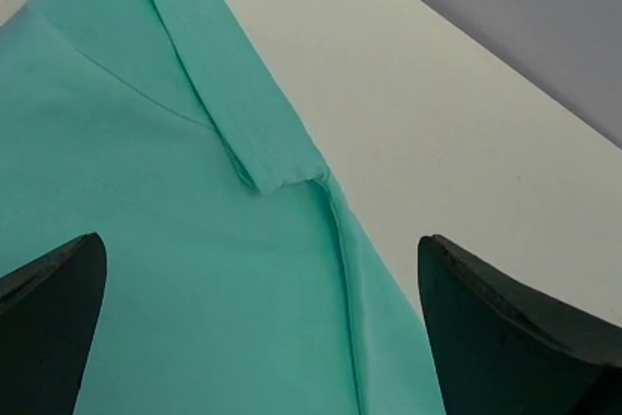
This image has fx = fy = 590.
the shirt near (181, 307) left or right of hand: Left
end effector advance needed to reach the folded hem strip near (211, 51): 17.2cm
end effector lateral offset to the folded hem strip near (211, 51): 3.6cm left
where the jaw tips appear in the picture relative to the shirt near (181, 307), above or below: Above
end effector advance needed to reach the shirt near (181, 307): 5.4cm
